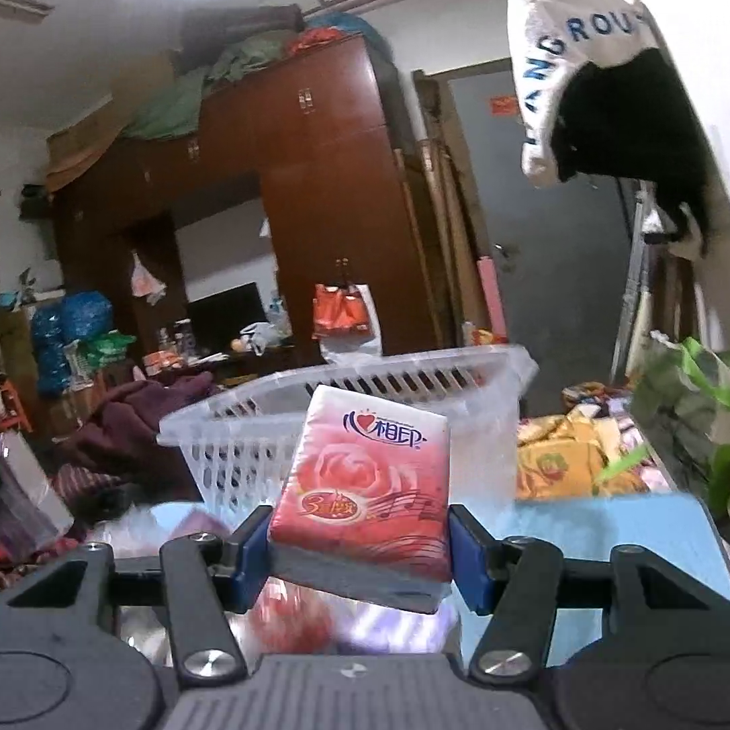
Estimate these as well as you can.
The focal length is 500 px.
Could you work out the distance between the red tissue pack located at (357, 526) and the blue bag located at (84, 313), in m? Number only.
3.46
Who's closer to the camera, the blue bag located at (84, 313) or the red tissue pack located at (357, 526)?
red tissue pack
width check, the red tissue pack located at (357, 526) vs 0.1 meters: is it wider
nope
